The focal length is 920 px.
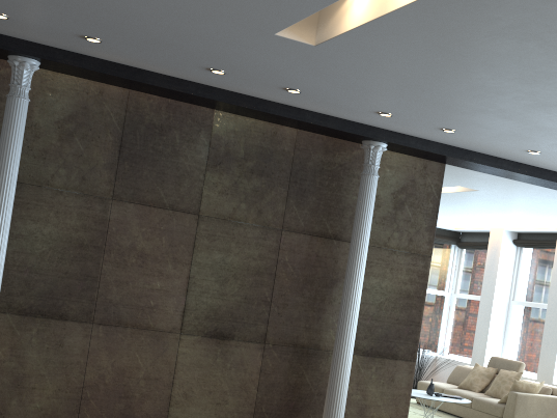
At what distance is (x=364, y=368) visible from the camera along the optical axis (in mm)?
8344

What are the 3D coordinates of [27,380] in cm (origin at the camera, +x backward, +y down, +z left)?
(-731, 134, 194)

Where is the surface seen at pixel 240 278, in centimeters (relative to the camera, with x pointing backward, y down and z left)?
(-794, 60, 33)

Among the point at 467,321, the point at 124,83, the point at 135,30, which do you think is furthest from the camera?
the point at 467,321

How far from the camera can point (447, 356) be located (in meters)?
16.6

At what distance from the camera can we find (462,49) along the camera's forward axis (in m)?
5.20

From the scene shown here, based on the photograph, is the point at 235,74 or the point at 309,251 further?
the point at 309,251

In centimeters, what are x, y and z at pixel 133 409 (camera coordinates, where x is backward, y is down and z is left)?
(-759, 164, 118)

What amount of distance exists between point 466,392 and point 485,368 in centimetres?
68

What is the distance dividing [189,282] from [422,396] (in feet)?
15.2

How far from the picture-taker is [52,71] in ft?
24.3

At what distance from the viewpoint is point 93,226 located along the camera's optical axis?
296 inches

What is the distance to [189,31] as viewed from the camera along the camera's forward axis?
232 inches

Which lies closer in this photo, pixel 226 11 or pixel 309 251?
pixel 226 11

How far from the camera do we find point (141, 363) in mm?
7620

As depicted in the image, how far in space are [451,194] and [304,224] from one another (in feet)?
13.2

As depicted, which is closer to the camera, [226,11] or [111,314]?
[226,11]

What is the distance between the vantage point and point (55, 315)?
7392 millimetres

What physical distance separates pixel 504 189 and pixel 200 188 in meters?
4.12

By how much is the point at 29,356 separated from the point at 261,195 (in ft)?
7.55

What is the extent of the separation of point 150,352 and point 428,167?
308cm

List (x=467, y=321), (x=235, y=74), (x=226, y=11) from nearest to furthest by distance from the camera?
(x=226, y=11)
(x=235, y=74)
(x=467, y=321)

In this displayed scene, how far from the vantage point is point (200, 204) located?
25.7 feet
